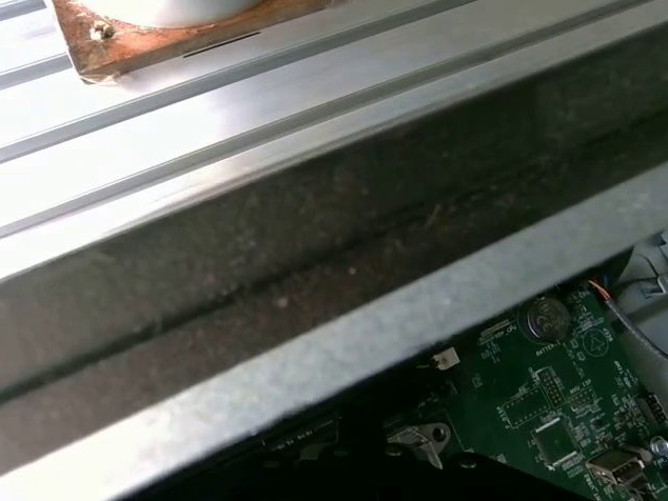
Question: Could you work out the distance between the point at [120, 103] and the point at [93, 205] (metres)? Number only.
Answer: 0.057

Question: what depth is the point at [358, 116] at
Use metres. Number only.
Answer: 0.227

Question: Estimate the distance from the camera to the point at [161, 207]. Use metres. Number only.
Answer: 0.208

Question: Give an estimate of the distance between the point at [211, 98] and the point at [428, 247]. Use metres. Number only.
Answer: 0.216

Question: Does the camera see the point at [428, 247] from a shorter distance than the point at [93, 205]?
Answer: Yes

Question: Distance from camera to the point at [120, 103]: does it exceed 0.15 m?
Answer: Yes

